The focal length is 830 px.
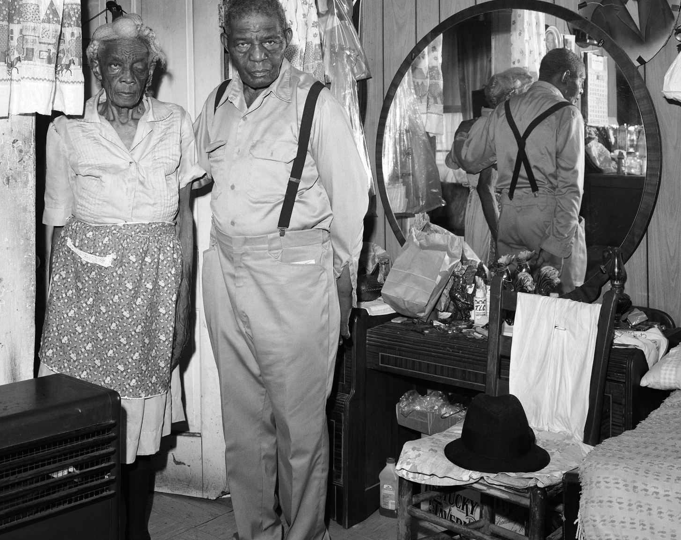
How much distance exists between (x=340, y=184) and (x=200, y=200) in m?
1.16

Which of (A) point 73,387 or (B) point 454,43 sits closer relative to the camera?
(A) point 73,387

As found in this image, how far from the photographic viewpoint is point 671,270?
3213mm

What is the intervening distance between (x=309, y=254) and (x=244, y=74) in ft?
2.09

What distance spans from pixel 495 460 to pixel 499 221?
140cm

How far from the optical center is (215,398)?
147 inches

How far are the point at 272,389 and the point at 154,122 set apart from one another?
100cm

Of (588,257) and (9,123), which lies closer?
(9,123)

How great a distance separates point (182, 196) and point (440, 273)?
3.60 ft

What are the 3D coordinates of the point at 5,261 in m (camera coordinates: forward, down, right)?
(2.67, -0.03, -1.06)

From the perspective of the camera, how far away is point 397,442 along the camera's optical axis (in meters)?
3.64

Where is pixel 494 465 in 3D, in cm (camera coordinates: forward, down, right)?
(242, 57, 45)

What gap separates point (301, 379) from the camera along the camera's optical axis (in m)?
2.74

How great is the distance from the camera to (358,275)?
372cm

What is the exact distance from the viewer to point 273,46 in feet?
8.82

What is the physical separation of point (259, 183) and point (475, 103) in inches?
53.9

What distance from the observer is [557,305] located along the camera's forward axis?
2.77 m

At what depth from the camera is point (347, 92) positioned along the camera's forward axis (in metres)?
3.84

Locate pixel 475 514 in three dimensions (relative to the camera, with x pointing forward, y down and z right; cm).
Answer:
(322, 94, 52)

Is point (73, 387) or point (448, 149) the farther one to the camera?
point (448, 149)

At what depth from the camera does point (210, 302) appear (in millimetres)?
2834
